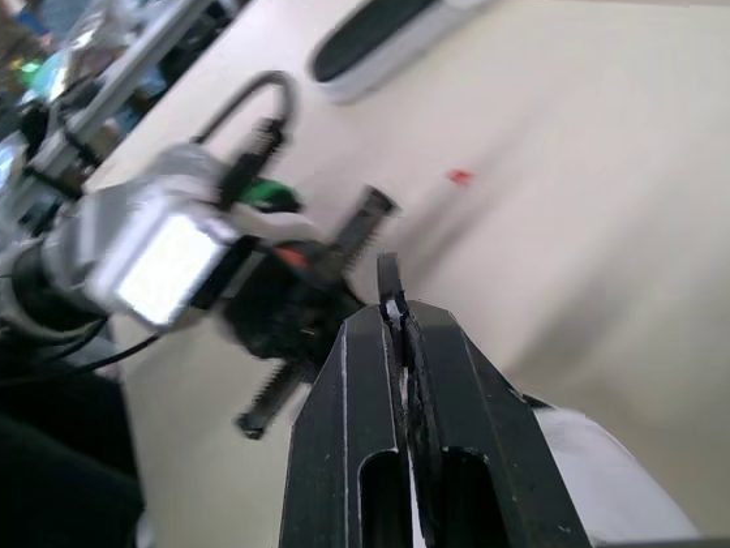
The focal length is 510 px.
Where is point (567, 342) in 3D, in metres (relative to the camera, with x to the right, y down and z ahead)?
(0.075, 0.026, 0.188)

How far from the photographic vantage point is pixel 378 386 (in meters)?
0.070

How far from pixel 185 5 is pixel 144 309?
1.257 m

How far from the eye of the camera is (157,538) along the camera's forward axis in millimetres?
265

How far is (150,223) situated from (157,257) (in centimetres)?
1.1

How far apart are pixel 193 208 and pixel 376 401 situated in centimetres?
10.3

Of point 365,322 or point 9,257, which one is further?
point 9,257

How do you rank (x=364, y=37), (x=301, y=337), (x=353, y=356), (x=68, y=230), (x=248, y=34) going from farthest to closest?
1. (x=248, y=34)
2. (x=364, y=37)
3. (x=68, y=230)
4. (x=301, y=337)
5. (x=353, y=356)

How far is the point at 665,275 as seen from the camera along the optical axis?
0.597 feet

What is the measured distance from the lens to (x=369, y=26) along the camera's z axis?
372mm

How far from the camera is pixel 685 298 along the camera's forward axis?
0.174 metres

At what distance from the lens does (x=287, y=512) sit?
0.060 meters

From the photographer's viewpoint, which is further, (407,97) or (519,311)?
(407,97)

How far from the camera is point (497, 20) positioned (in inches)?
13.23

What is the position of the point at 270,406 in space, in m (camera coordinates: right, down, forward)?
(-0.041, 0.058, 0.219)

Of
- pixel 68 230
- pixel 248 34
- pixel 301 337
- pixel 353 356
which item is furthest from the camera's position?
pixel 248 34

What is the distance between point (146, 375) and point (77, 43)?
120.3 cm

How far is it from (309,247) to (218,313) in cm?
4.6

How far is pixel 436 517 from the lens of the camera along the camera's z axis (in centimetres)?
6.2

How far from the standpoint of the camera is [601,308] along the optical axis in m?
0.188

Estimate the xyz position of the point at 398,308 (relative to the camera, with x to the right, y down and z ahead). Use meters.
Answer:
(0.006, 0.006, 0.090)

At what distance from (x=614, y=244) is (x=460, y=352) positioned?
151 millimetres

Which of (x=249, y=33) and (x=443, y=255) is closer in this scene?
(x=443, y=255)
